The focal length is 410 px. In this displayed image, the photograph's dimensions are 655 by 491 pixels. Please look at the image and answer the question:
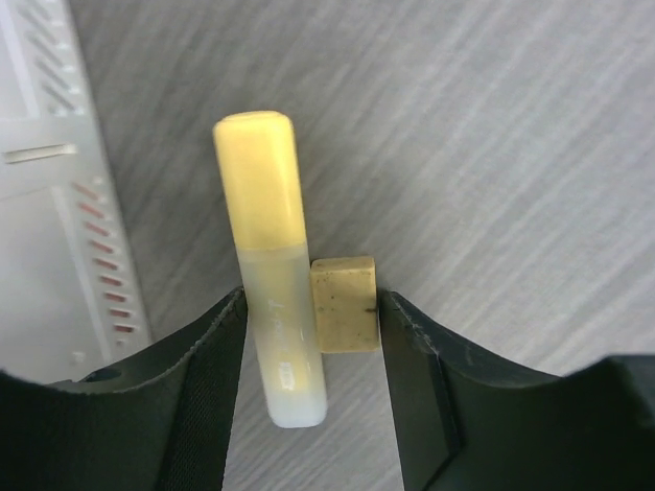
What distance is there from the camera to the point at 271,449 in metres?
0.180

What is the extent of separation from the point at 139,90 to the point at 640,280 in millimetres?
184

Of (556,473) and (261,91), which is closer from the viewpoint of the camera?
(556,473)

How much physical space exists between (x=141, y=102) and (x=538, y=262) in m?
0.147

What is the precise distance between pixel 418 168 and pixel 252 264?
0.063 m

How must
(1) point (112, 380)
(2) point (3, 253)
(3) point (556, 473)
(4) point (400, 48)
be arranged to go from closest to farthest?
(3) point (556, 473)
(1) point (112, 380)
(2) point (3, 253)
(4) point (400, 48)

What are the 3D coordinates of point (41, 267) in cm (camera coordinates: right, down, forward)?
(-7.9, 0.6, 11.2)

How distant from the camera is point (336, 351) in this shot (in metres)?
0.145

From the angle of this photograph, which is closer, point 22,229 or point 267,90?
point 22,229

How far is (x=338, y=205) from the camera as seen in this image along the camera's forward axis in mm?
142

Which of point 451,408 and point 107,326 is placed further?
point 107,326

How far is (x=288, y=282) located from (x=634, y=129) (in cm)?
11.9

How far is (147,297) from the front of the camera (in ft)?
0.524

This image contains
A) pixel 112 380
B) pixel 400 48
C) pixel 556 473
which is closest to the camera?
pixel 556 473

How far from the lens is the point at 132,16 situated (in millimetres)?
127

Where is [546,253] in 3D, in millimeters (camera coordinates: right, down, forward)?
(76, 3, 142)

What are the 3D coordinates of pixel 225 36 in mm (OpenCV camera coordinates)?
(-32, -65, 127)

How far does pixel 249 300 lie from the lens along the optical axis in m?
0.138

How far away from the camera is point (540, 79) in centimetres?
12.5

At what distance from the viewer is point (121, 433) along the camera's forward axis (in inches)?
2.13

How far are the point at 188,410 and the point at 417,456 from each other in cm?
5.4

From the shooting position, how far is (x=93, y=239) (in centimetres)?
13.4

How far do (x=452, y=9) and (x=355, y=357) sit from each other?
0.124 metres
